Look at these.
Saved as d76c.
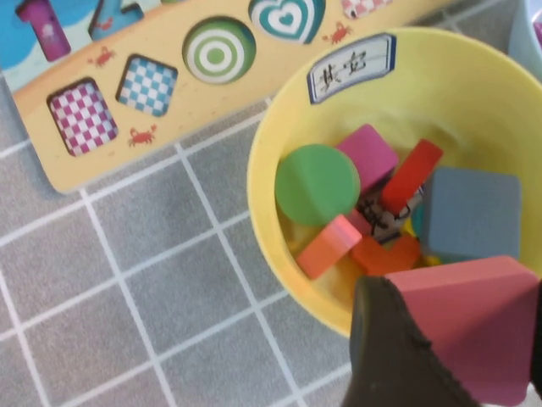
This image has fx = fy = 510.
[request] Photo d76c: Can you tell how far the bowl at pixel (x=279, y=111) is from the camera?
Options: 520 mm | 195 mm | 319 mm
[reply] 195 mm
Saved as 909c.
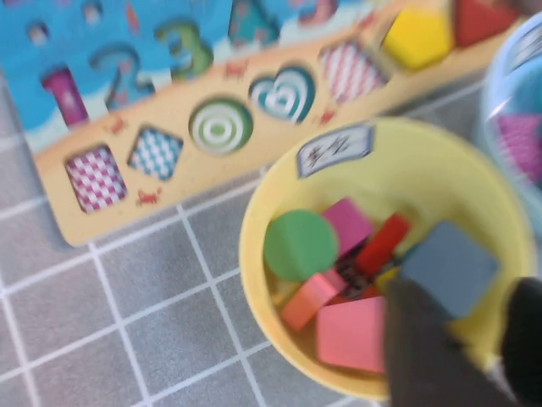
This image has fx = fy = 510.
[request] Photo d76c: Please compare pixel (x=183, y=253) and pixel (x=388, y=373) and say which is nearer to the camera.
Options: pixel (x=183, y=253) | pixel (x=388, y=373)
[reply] pixel (x=388, y=373)
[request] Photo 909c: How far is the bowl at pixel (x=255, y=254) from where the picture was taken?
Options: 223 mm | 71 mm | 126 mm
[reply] 223 mm
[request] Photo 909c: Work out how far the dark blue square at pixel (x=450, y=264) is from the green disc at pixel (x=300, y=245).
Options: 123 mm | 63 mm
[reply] 63 mm
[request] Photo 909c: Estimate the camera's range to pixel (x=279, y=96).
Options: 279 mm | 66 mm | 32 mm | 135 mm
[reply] 279 mm
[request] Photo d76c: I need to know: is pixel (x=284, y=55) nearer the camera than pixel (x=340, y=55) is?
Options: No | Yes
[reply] No
